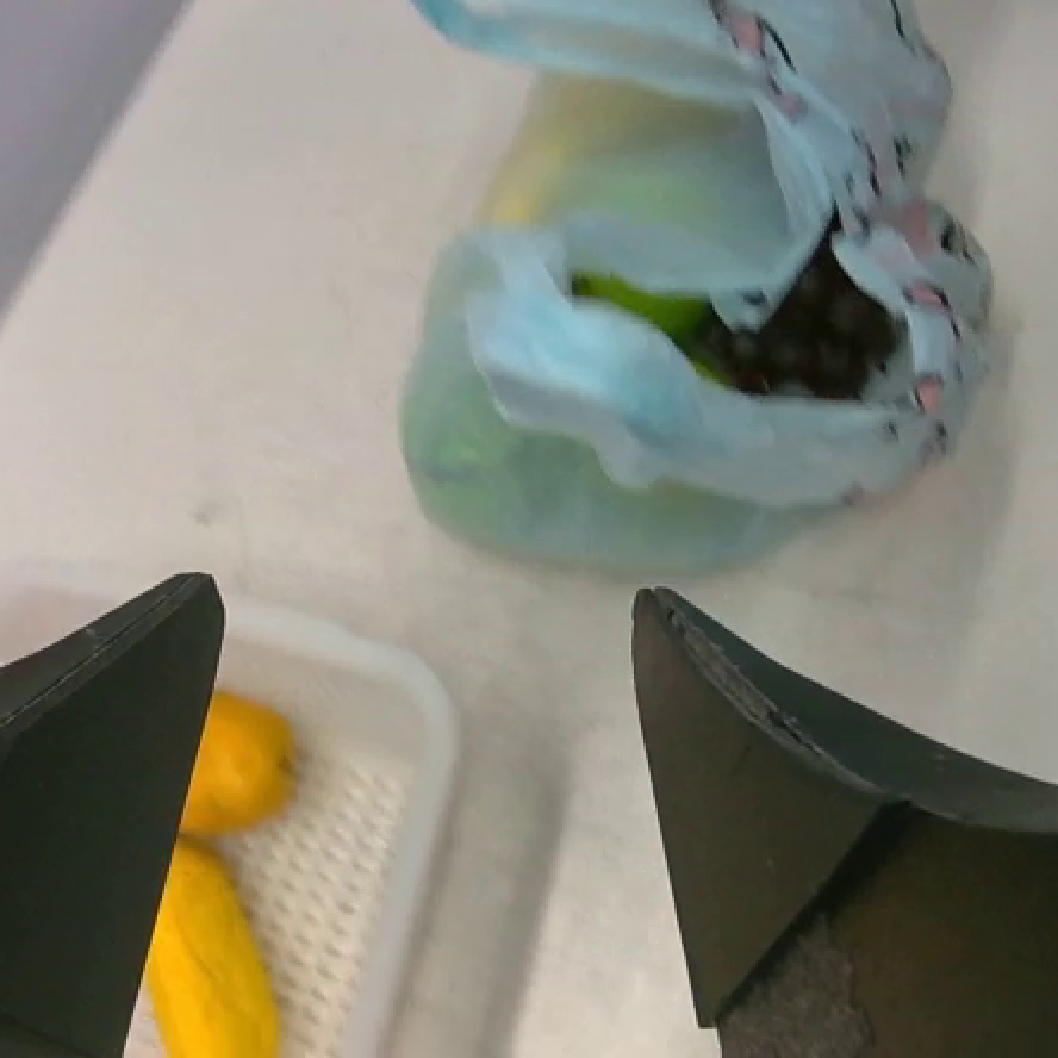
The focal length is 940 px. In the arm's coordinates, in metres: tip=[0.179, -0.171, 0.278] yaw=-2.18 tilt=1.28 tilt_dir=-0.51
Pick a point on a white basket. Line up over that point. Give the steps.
White basket: at (332, 878)
Where the gripper would land: (650, 772)
Gap right in the picture: about -0.143 m
Gap up in the picture: about -0.044 m
Picture right, in the arm's axes = (cos(yaw), sin(yaw)) = (cos(-2.18), sin(-2.18)) = (-0.572, -0.820)
Picture up, in the arm's axes = (-sin(yaw), cos(yaw)) = (0.820, -0.572)
Move = gap right * picture right + gap up * picture up = -0.143 * (-0.572, -0.820) + (-0.044) * (0.820, -0.572) = (0.046, 0.142) m
Goal = tip + move = (0.179, -0.171) + (0.046, 0.142) = (0.225, -0.029) m
Distance to move = sqrt(0.046^2 + 0.142^2) = 0.149 m
Lined up before moving (within 0.02 m)? 0.149 >= 0.02, so no
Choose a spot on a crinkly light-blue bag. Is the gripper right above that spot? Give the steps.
Crinkly light-blue bag: at (666, 468)
Where the gripper would land: (650, 772)
Gap right in the picture: about 0.024 m
Gap up in the picture: about 0.097 m
Picture right, in the arm's axes = (cos(yaw), sin(yaw)) = (cos(-2.18), sin(-2.18)) = (-0.572, -0.820)
Picture up, in the arm's axes = (-sin(yaw), cos(yaw)) = (0.820, -0.572)
Move = gap right * picture right + gap up * picture up = 0.024 * (-0.572, -0.820) + 0.097 * (0.820, -0.572) = (0.066, -0.075) m
Goal = tip + move = (0.179, -0.171) + (0.066, -0.075) = (0.245, -0.246) m
Distance to move = sqrt(0.066^2 + (-0.075)^2) = 0.100 m
Lined up (within 0.02 m)? 0.100 >= 0.02, so no
